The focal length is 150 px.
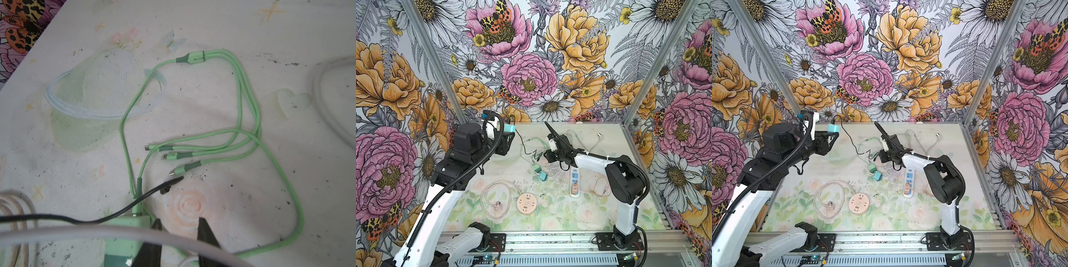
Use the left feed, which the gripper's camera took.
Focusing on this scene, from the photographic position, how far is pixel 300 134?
0.15 meters

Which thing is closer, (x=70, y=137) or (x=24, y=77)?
(x=70, y=137)

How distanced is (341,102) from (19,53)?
69.2 centimetres

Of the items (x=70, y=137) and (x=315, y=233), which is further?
(x=70, y=137)

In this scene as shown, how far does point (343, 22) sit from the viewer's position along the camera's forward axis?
7.11 inches

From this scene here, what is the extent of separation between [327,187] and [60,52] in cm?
50.9

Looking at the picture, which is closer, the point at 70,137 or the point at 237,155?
the point at 237,155

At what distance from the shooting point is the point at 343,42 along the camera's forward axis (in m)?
0.17

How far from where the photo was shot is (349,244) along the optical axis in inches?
4.58

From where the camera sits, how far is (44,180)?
0.24 meters

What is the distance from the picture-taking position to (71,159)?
0.24 m

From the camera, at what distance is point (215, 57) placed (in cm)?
21.9

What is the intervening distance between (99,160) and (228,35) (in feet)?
0.84

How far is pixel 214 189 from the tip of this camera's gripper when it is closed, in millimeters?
79

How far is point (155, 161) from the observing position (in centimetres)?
19.2

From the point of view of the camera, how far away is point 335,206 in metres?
0.13

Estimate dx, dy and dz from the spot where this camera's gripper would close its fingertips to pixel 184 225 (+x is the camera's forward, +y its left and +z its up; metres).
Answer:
(0.065, -0.008, -0.038)

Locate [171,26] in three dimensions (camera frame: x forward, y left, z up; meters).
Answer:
(0.269, 0.011, 0.173)

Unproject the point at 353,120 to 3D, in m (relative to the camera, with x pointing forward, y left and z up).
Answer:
(0.145, -0.172, 0.012)

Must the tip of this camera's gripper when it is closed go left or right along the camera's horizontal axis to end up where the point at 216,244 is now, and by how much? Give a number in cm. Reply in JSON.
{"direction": "right", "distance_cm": 1.8}

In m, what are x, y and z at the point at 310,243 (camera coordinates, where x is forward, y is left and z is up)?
(0.123, -0.115, -0.089)

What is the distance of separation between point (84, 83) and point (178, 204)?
270 millimetres

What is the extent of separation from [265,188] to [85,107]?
29.2 cm

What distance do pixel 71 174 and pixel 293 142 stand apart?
0.966 ft

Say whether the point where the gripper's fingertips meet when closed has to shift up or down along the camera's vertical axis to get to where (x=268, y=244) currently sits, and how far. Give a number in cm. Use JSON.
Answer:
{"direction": "down", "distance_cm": 4.0}

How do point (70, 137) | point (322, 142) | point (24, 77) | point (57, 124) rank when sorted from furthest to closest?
1. point (24, 77)
2. point (57, 124)
3. point (70, 137)
4. point (322, 142)

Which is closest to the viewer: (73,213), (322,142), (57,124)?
(322,142)
